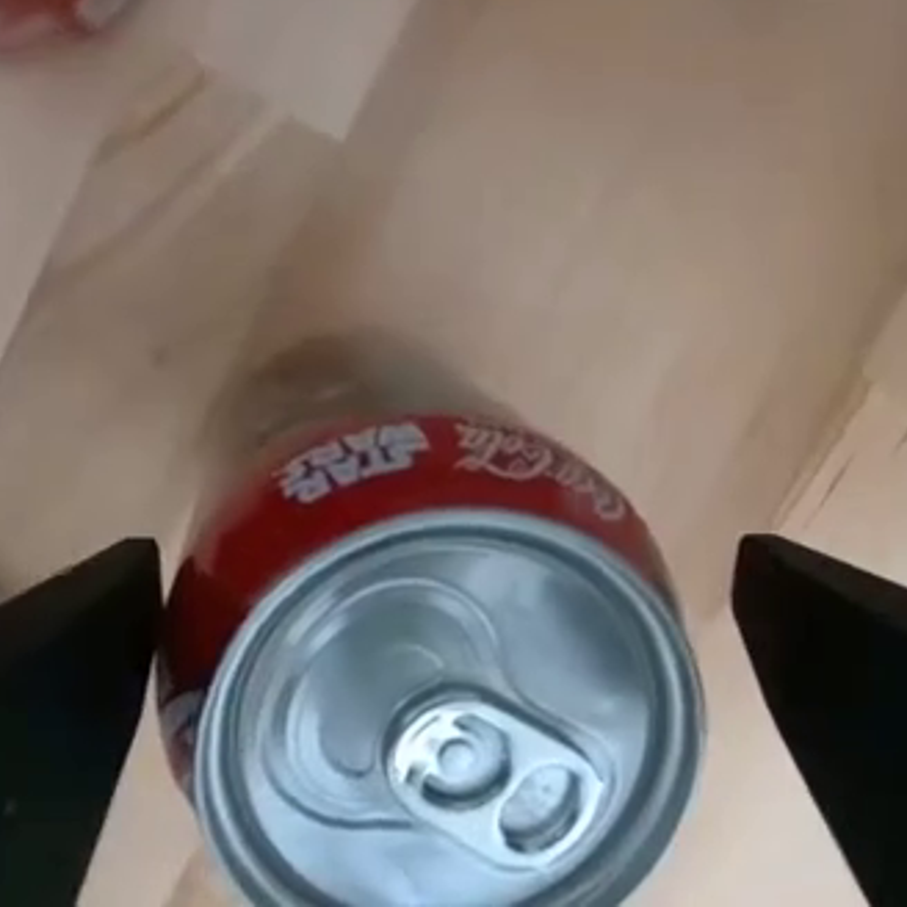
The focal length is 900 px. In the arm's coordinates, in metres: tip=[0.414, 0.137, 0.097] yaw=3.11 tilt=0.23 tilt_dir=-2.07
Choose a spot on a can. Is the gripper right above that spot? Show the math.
Can: pixel (432, 684)
Spot straight below the gripper: (463, 564)
Gap right in the picture ≈ -0.007 m
Gap up in the picture ≈ -0.006 m
Picture right, in the arm's axes = (cos(yaw), sin(yaw)) = (cos(3.11), sin(3.11)) = (-1.000, 0.032)
Picture up, in the arm's axes = (-sin(yaw), cos(yaw)) = (-0.032, -1.000)
Move = gap right × picture right + gap up × picture up = -0.007 × (-1.000, 0.032) + (-0.006) × (-0.032, -1.000) = (0.007, 0.006) m
Target = tip + move = (0.414, 0.137) + (0.007, 0.006) = (0.421, 0.143) m
Distance to move = √(0.007² + 0.006²) = 0.009 m
Lined up (within 0.02 m)? 0.009 < 0.02, so yes
